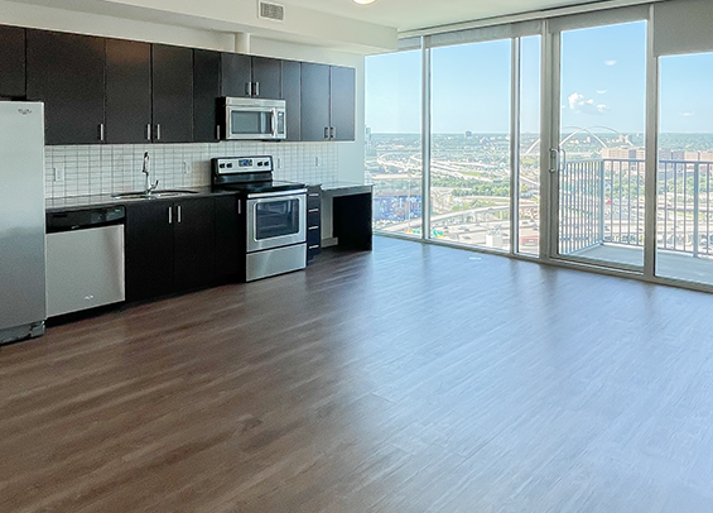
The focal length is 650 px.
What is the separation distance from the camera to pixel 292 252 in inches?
264

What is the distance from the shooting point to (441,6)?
21.6ft

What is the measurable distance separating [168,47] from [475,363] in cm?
383

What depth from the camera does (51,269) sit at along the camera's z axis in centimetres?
473

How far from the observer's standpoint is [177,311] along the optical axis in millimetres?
5287

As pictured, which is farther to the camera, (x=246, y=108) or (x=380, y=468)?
(x=246, y=108)

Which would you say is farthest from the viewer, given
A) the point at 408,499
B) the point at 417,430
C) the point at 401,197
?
the point at 401,197

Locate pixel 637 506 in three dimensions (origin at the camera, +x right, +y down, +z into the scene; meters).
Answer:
(1.06, 0.94, 2.47)

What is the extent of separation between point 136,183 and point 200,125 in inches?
31.1

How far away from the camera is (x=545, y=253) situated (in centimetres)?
719

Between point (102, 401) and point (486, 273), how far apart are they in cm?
416

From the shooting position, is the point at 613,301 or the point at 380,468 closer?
the point at 380,468

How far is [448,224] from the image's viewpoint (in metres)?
8.26

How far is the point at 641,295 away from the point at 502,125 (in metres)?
2.65

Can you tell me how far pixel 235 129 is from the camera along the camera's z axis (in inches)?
248

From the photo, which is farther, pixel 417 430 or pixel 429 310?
pixel 429 310

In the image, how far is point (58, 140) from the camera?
5.01m

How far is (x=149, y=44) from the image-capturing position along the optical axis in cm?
556

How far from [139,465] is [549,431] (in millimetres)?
1866

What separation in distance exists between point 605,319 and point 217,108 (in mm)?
3917

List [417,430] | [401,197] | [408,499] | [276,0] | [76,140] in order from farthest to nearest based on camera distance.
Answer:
1. [401,197]
2. [276,0]
3. [76,140]
4. [417,430]
5. [408,499]

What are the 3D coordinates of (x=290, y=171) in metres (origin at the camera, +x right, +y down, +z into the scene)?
(-0.76, -0.98, 7.54)

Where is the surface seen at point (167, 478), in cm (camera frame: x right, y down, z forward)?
(-77, 91, 268)
